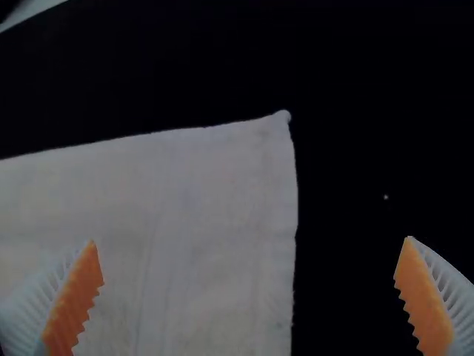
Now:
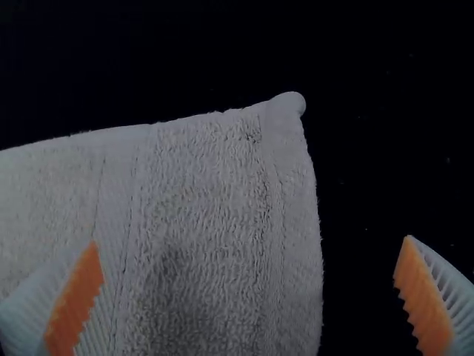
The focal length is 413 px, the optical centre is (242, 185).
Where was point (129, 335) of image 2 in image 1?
[189, 237]
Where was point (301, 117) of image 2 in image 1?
[288, 123]
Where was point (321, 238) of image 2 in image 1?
[298, 181]
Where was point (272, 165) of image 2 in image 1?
[273, 147]
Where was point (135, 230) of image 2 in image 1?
[195, 181]
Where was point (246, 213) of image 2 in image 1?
[259, 170]
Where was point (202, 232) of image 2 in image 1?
[234, 180]
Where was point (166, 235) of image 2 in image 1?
[214, 183]
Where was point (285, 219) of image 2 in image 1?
[279, 172]
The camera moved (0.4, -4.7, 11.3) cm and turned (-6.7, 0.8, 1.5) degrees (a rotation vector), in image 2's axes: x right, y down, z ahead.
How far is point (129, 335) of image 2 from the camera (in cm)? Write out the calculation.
Match in image 1: (189, 237)
Lens distortion: too large to triangulate
Depth ≈ 12.4 cm
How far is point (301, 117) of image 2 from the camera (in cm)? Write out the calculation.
Match in image 1: (288, 123)
Lens distortion: small
With the camera's turn undone = (288, 123) rotated by (6.7, -0.8, -1.5) degrees = (281, 71)
Shift in y = 71 − 117 = -46 px
Pixels from centre = 71 − 185 = -114 px
Depth = (focal length × move down − pixels from centre × move ahead) ÷ shift = (413 × (-4.7) − (-114) × 11.3) ÷ (-46) = (-1941.1 − (-1288.2)) ÷ (-46) = -652.9 ÷ (-46) = 14.2 cm
